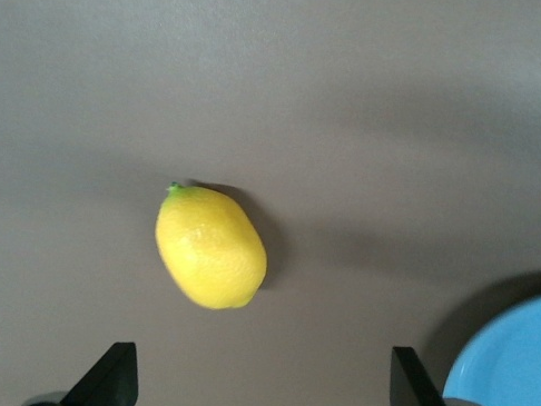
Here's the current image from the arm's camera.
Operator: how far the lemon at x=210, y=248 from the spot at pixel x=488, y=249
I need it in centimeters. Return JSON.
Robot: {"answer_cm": 19.4}
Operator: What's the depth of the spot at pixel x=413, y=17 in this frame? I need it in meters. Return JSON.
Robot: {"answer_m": 0.261}
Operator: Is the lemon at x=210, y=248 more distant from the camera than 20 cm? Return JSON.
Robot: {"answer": true}
